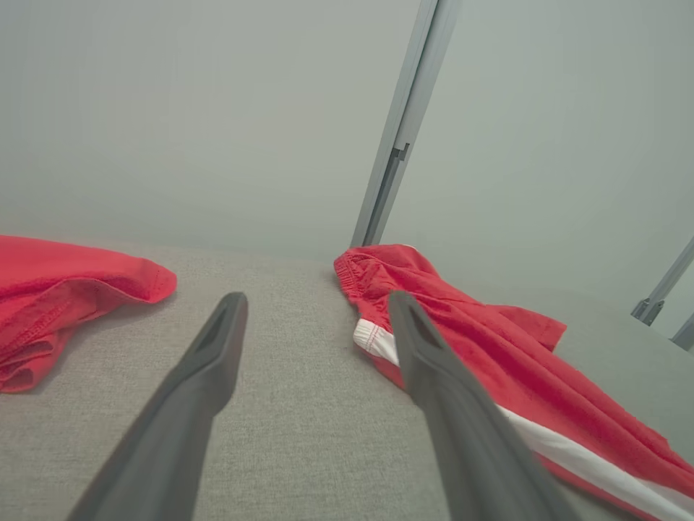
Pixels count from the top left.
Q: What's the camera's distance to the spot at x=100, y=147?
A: around 54.2 cm
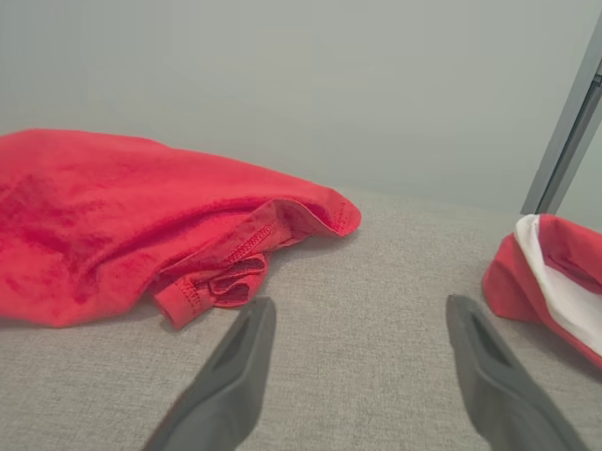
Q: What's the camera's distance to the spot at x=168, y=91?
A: around 68.5 cm
